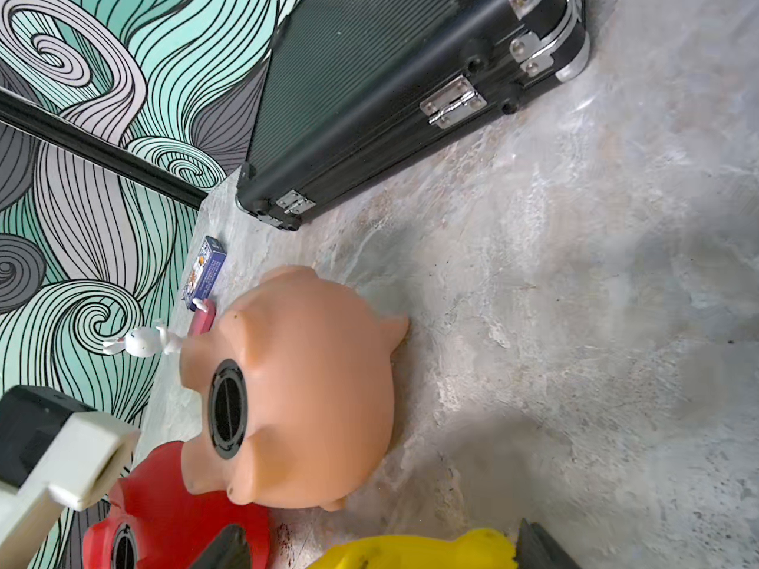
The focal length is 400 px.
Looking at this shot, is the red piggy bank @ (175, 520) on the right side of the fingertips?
No.
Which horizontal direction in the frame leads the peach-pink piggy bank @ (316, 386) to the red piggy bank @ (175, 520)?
Left.
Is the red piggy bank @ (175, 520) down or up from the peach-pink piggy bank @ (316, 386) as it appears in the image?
Down.
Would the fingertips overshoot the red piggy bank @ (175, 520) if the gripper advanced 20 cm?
Yes.
